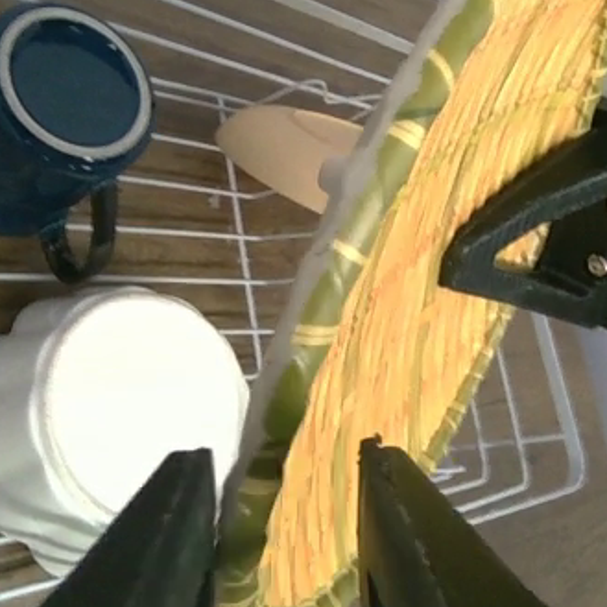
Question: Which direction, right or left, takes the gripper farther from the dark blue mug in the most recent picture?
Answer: right

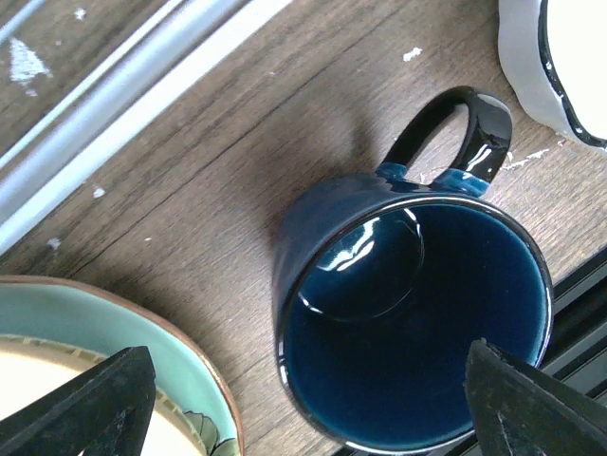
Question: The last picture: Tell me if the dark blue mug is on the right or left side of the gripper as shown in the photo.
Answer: right

